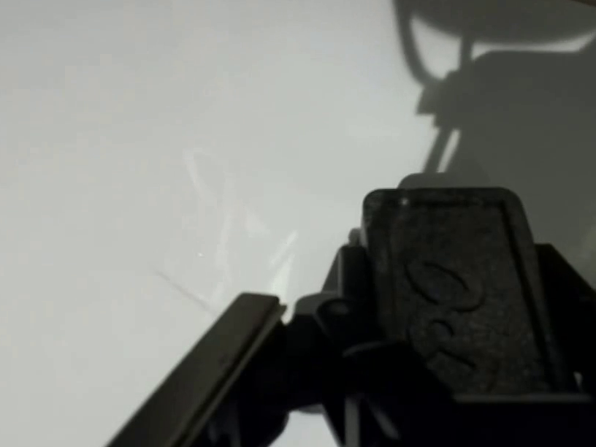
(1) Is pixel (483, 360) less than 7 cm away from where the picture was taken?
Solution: no
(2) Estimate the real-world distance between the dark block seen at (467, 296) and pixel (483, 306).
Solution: approx. 0.5 cm
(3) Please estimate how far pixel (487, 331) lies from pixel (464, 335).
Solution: approx. 0.6 cm
